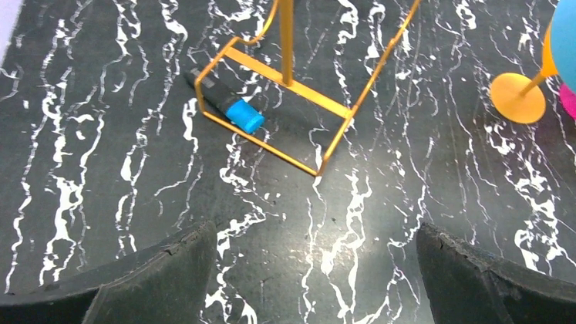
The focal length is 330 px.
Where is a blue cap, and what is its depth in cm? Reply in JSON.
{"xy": [241, 113], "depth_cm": 35.7}
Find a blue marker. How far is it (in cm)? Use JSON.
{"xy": [219, 94], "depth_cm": 36.1}
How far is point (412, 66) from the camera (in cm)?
42.3
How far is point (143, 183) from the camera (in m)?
0.336
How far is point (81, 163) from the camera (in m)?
0.336
